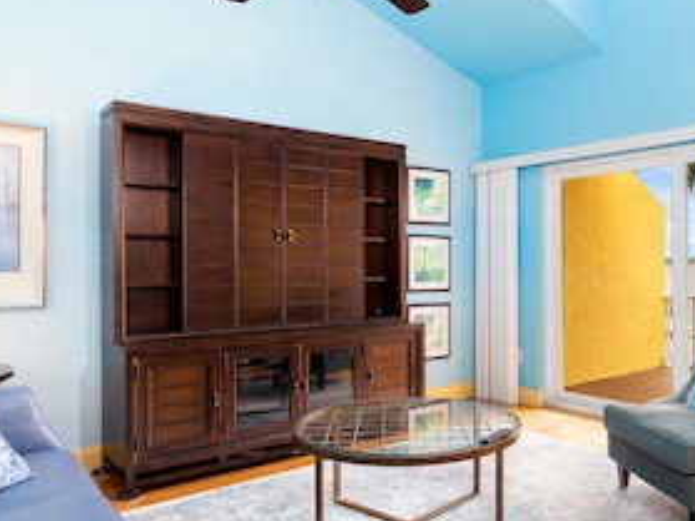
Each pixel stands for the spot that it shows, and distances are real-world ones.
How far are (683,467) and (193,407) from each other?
2.49 meters

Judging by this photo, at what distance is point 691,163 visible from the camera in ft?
12.3

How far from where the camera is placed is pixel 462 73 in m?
5.23

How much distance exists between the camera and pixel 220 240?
3876 millimetres

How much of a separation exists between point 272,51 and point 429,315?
2281 millimetres

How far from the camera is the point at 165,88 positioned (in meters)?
4.09

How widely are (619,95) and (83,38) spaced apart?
131 inches

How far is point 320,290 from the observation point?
422 cm

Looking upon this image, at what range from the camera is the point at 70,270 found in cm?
388

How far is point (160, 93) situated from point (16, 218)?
1.04m

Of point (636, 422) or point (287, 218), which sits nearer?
point (636, 422)

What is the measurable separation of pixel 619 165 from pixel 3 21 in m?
3.75

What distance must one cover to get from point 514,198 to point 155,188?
2.63 metres

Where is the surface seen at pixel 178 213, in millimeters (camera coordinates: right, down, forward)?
(-897, -275, 3923)

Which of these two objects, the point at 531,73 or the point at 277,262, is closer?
the point at 277,262

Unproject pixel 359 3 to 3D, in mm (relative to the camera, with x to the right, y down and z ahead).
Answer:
(158, -1919, 4765)

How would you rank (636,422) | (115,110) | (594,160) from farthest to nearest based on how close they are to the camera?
1. (594,160)
2. (115,110)
3. (636,422)

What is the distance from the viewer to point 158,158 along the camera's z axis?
4.02 metres

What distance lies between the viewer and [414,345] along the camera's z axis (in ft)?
14.4

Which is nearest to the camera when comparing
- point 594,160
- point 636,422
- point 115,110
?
point 636,422

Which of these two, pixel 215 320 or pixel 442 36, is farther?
pixel 442 36

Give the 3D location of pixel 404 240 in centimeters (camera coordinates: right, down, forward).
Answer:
(46, -15, 450)

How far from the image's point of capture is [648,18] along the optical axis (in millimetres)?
3902
